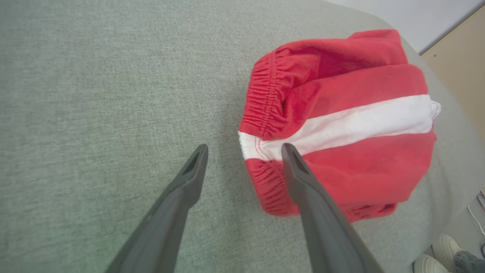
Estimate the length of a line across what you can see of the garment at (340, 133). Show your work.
Actual size ≈ 12.8 cm
Edge pixels: (327, 39), (353, 222)
Size in pixels = sqrt((353 - 327)^2 + (222 - 39)^2) = 185 px
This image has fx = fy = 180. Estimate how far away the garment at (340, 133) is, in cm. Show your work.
Depth = focal length * actual size / size in pixels = 180 * 12.8 / 185 = 12.5 cm
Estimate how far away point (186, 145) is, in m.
0.129
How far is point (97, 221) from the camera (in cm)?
9.7
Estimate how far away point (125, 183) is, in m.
0.108
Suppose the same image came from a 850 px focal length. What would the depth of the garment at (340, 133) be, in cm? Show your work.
Depth = focal length * actual size / size in pixels = 850 * 12.8 / 185 = 58.8 cm
